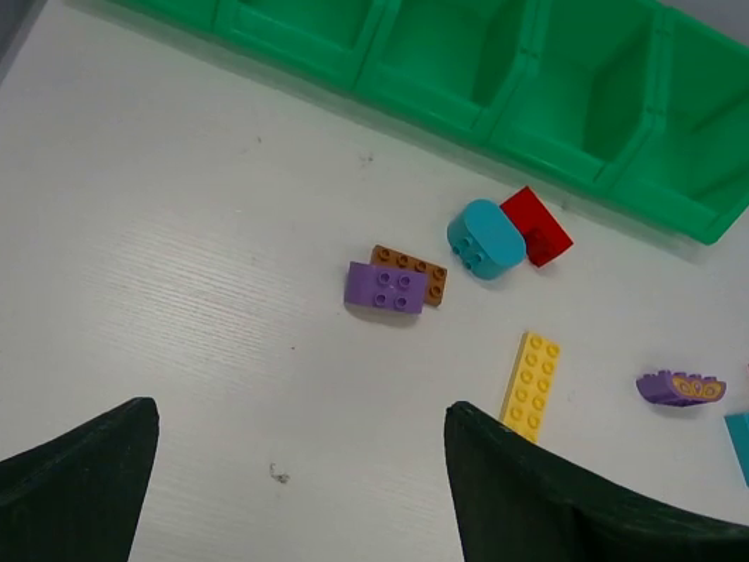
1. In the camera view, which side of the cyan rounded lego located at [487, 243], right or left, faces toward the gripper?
left
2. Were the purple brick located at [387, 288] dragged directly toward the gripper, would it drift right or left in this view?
left
